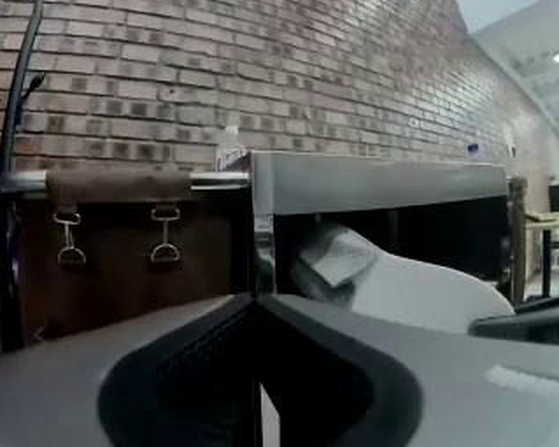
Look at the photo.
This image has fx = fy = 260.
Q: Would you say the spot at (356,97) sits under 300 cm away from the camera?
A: Yes.
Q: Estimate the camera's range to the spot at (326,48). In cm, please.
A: 94.8
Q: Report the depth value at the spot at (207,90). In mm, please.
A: 712
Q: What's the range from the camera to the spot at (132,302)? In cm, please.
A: 27.8
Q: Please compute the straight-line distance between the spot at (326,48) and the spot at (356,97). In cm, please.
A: 24.6
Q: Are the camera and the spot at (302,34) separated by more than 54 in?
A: No.
